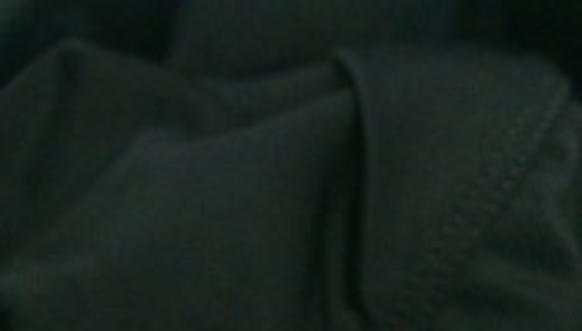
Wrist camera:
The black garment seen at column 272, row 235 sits 9.5 cm from the camera.
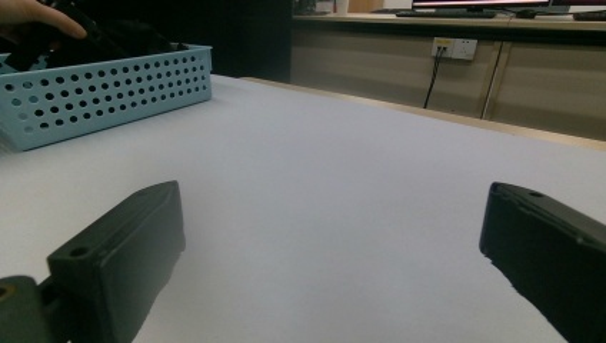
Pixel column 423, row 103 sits 147.5 cm from the camera.
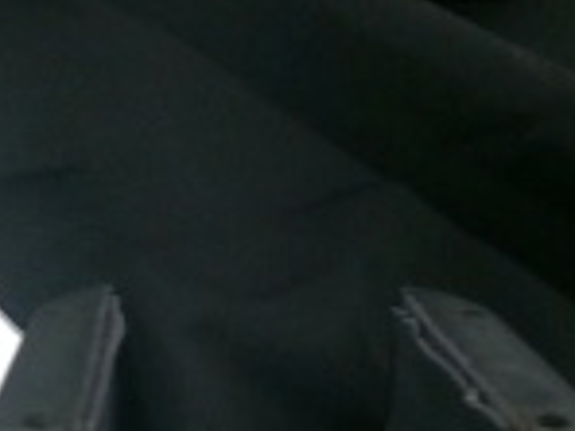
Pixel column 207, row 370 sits 10.3 cm from the camera.
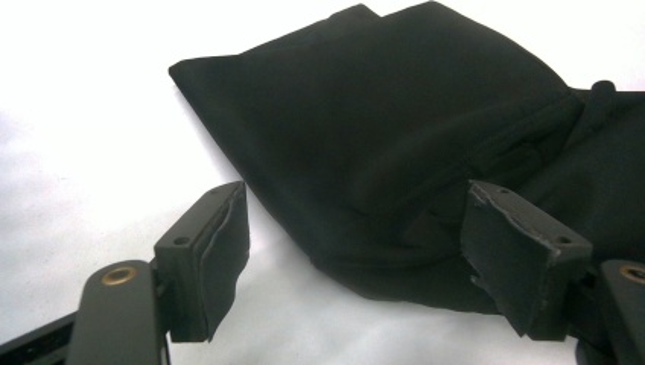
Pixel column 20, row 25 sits 18.2 cm from the camera.
